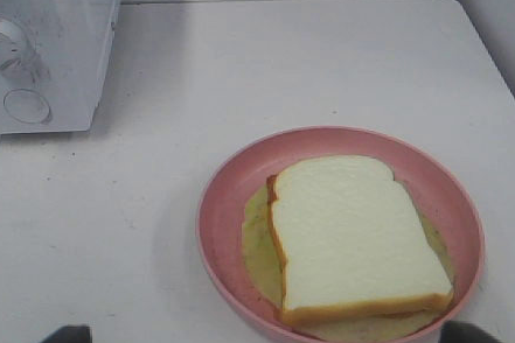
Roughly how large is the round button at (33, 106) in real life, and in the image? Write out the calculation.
Real size ≈ 3.7 cm
Opposite edges: (4, 106), (49, 106)
Apparent size = 49 - 4 = 45 px
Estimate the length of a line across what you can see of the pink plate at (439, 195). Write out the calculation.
Real size ≈ 19.9 cm
Opposite edges: (199, 242), (482, 242)
Apparent size = 482 - 199 = 283 px
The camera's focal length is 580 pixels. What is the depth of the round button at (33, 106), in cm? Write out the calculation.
Depth = focal length * real size / apparent size = 580 * 3.7 / 45 = 47.7 cm
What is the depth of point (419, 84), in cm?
58.2
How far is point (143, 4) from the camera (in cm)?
68.9
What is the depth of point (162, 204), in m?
0.472
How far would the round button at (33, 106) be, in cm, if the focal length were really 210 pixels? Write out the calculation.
Depth = focal length * real size / apparent size = 210 * 3.7 / 45 = 17.3 cm
